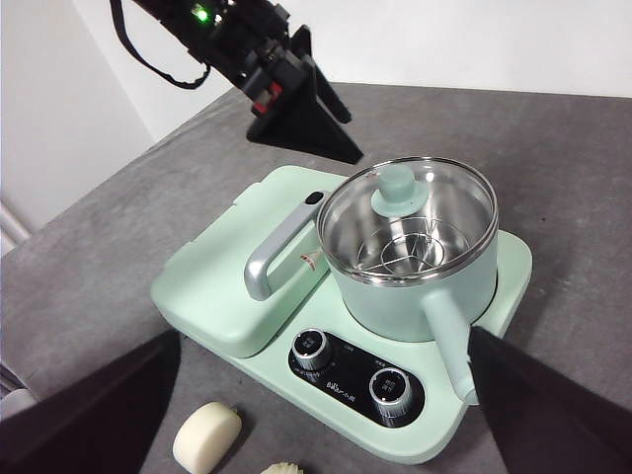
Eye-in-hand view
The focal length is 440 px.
Camera distance of point (597, 98)? -> 0.680 metres
Depth-wise, how much farther is point (140, 150) than point (614, 425)? -> 1.563 metres
Find the distance between point (543, 339) and the camera. -> 0.429 metres
I'd like the distance from the camera to point (214, 110). -> 1.025 metres
Quick one: depth of point (230, 383)? -> 0.483 metres
